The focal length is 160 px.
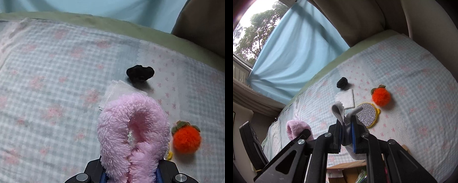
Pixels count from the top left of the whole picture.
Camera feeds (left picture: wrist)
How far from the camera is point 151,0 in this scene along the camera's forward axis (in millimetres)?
720

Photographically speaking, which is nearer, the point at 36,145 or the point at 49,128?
the point at 36,145

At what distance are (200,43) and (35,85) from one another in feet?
2.338

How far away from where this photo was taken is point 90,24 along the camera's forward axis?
572mm

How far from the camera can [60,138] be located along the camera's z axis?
0.344m

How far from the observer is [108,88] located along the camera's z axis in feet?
1.418

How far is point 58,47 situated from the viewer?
1.603 ft

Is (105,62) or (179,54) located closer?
(105,62)

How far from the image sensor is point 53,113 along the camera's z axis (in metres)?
0.374

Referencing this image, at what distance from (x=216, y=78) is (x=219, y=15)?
0.278m

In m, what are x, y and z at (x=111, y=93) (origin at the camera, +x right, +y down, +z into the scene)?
(-0.004, 0.006, 0.423)

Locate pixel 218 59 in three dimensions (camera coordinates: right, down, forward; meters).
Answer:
(0.502, -0.169, 0.619)

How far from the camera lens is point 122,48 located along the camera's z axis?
0.522 metres

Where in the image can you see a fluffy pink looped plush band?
[132,141]

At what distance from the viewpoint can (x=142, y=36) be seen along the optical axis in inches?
22.68

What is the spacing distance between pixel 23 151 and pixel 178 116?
1.394ft

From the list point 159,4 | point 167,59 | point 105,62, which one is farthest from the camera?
point 159,4

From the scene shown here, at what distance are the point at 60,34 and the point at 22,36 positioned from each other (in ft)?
0.529
